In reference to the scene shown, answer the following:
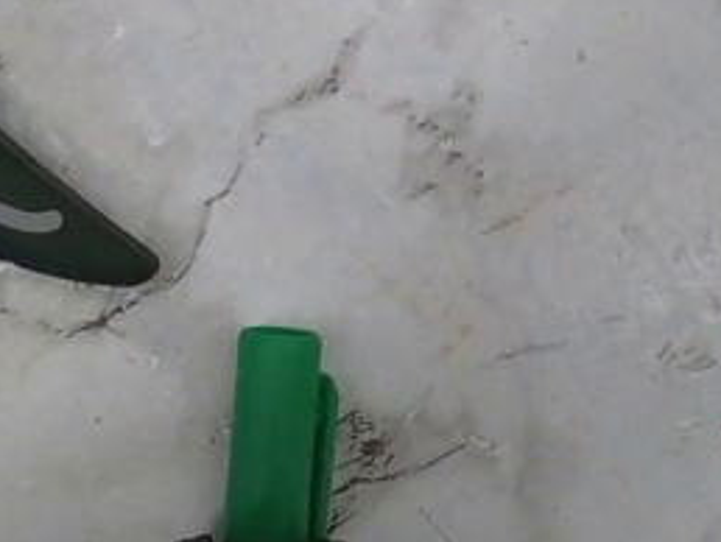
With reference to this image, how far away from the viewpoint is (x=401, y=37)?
0.485 ft

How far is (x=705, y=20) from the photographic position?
150 millimetres

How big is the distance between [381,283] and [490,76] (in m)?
0.03

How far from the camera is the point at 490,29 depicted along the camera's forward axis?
0.15 m

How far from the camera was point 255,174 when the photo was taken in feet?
0.48

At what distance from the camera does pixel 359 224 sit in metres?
0.15

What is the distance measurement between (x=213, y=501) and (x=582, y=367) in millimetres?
54

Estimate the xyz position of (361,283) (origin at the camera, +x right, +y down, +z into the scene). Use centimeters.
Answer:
(0.0, 0.2, 14.9)

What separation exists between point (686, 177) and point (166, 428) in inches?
3.06

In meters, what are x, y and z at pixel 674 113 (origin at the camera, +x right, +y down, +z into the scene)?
(0.041, -0.020, 0.150)

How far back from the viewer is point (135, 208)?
5.79 inches

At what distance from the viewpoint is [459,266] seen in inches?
5.90

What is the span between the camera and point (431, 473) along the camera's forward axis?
0.15m

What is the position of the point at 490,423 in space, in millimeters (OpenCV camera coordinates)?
(18, 21, 151)

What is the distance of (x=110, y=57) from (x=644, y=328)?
8.0 cm

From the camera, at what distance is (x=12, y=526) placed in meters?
0.15

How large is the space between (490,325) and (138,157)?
2.05 inches

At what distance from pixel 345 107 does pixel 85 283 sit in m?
0.04
